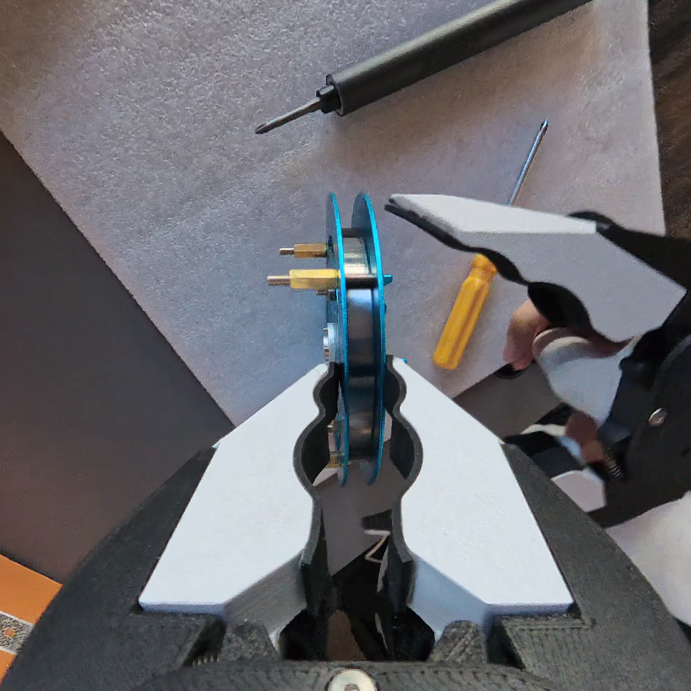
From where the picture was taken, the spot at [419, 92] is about 22.6cm away.
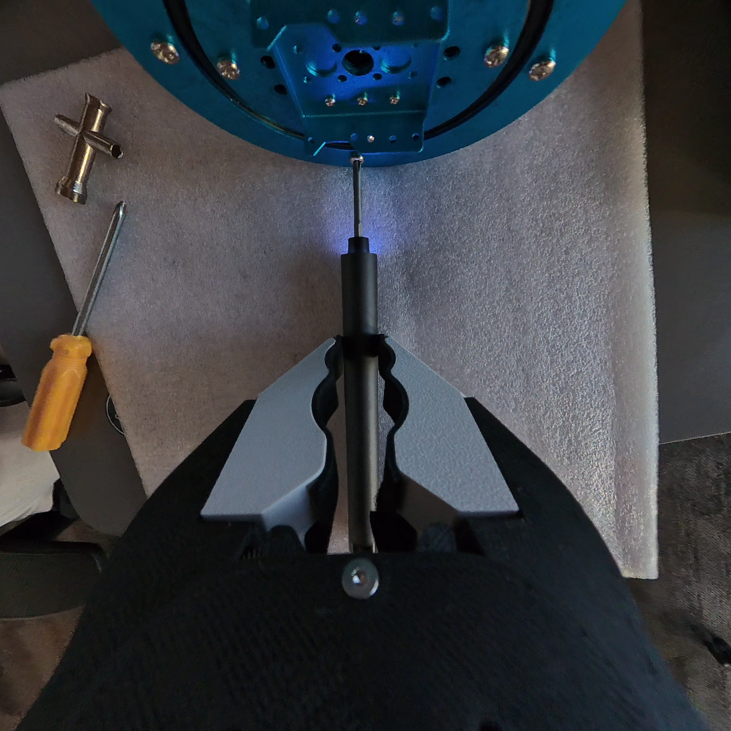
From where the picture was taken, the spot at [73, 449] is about 18.4cm away.
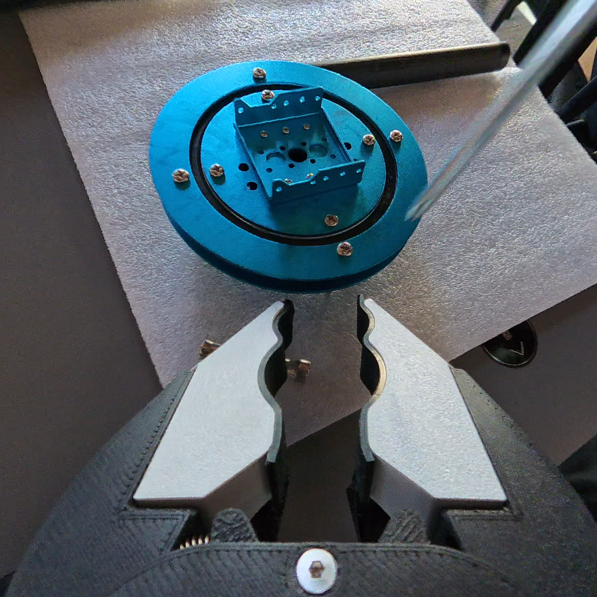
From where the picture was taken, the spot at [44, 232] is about 17.3cm away.
